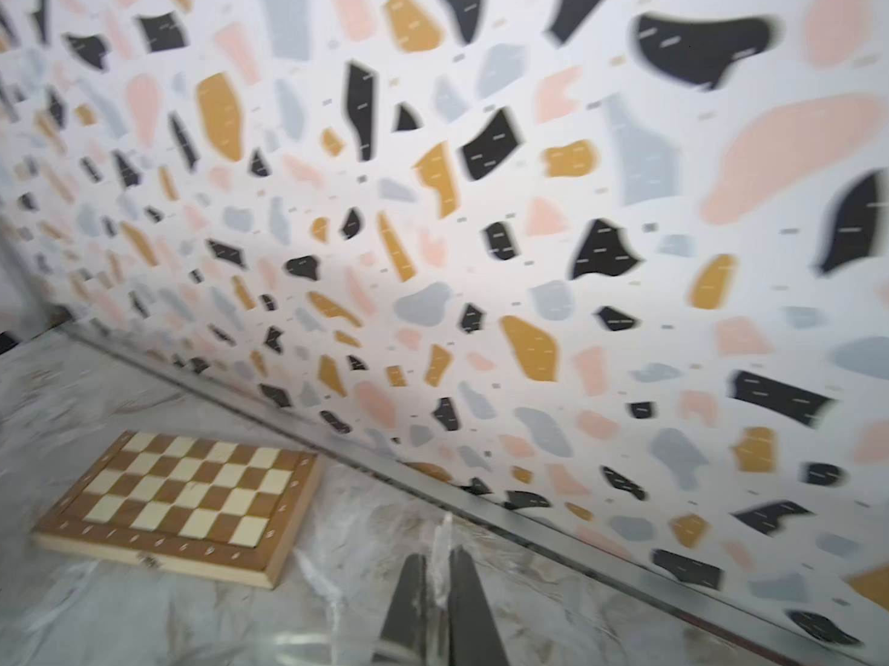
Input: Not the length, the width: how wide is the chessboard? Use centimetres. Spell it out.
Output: Fourteen centimetres.
